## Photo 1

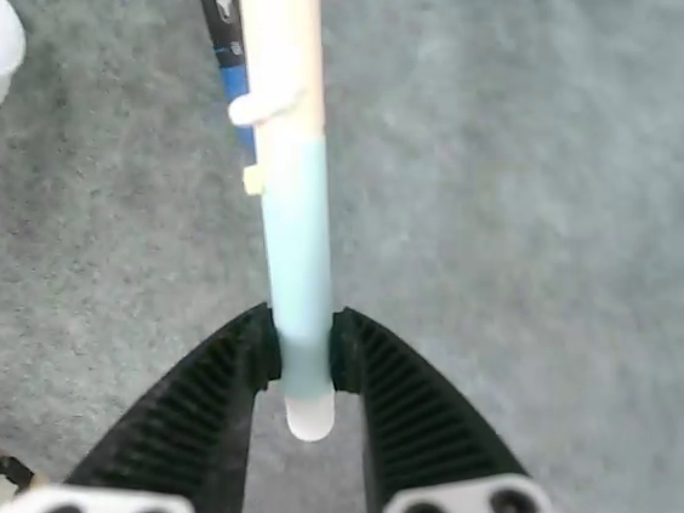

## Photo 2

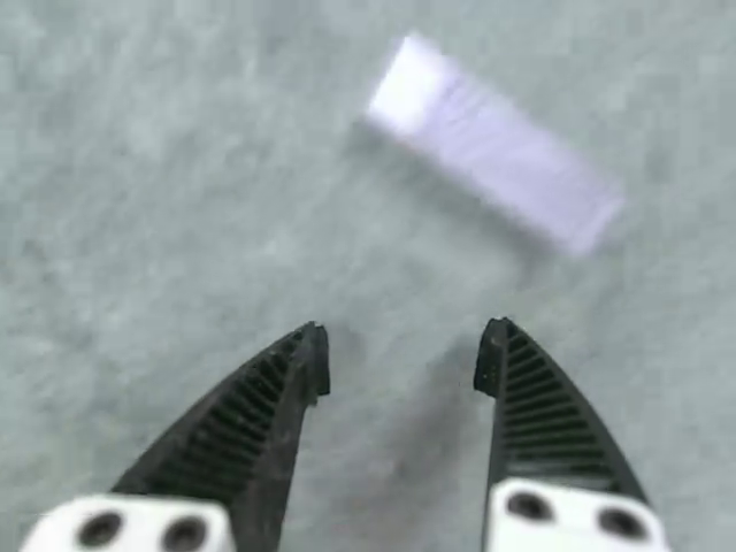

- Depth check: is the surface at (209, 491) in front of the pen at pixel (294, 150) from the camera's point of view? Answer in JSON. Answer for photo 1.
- {"value": true}
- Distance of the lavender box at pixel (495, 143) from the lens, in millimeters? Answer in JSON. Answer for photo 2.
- {"value_mm": 122}
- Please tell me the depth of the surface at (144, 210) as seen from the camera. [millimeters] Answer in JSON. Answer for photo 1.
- {"value_mm": 182}
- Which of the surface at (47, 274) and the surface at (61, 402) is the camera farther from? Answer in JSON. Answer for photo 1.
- {"value": "surface at (61, 402)"}
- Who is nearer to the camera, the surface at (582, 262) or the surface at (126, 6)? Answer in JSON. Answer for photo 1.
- {"value": "surface at (126, 6)"}
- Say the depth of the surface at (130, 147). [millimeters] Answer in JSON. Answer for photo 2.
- {"value_mm": 110}
